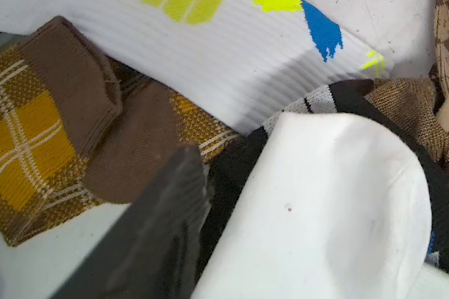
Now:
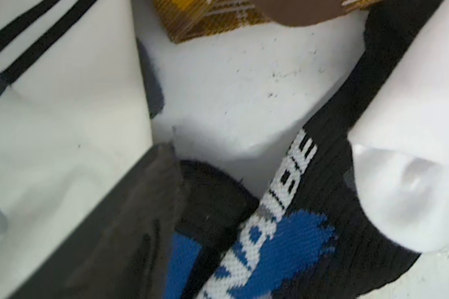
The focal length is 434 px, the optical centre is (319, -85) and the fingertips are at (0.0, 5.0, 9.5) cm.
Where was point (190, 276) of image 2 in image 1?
out of view
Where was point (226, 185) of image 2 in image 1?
out of view
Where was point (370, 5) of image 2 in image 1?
[209, 160]
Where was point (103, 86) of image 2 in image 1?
out of view
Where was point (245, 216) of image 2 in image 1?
out of view
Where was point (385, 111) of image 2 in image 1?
[222, 263]
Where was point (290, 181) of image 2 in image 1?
out of view
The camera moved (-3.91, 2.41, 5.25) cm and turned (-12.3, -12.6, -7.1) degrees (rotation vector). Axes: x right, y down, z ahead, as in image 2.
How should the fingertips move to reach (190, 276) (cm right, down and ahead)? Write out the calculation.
Same point in image 1: out of view, so can't triangulate
Depth ≈ 16.8 cm
Right of the camera ≈ -5.1 cm
Down from the camera ≈ 13.1 cm
Offset = (right, down, depth) − fingertips = (-5.1, 13.1, 16.8) − (0.0, 5.0, 9.5) = (-5.1, 8.1, 7.3) cm
Between the fingers? no
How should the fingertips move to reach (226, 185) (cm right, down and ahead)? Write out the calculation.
Same point in image 1: out of view, so can't triangulate
Depth ≈ 18.8 cm
Right of the camera ≈ -4.0 cm
Down from the camera ≈ 11.0 cm
Offset = (right, down, depth) − fingertips = (-4.0, 11.0, 18.8) − (0.0, 5.0, 9.5) = (-4.0, 6.0, 9.3) cm
Between the fingers? no
